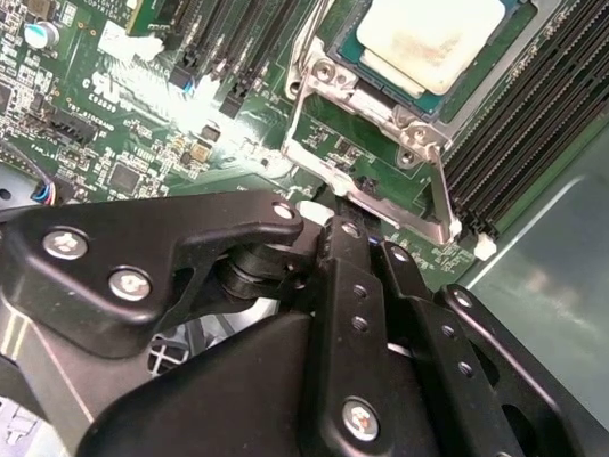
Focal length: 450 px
Looking at this photo, what's the depth of the cpu cover at 330,74?
A. 12.0 cm
B. 8.6 cm
C. 16.9 cm
Answer:
C.
which is nearer, pixel 10,270 or pixel 478,217
A. pixel 478,217
B. pixel 10,270
Answer:
B.
Can you tell how far pixel 273,157 is from the camera?
A. 31.7 cm
B. 12.0 cm
C. 7.4 cm
D. 19.5 cm
Answer:
D.
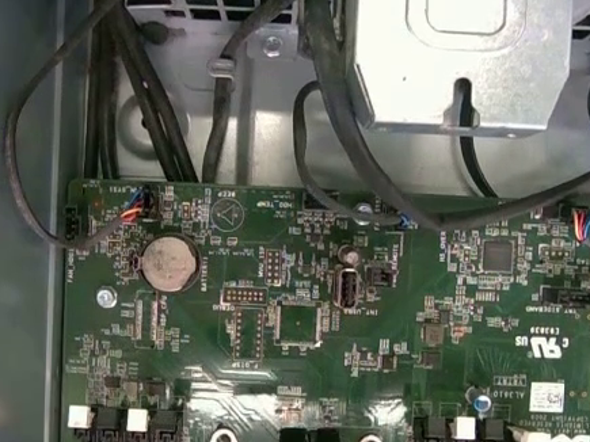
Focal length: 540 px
Looking at this photo, what's the depth of the coin battery at 170,260?
A. 19.4 cm
B. 12.0 cm
Answer:
A.
which is nearer, pixel 10,260 or pixel 539,397
A. pixel 10,260
B. pixel 539,397
Answer:
A.
Can you tell how far pixel 204,328 is from the camera?
A. 42.7 cm
B. 20.0 cm
Answer:
B.
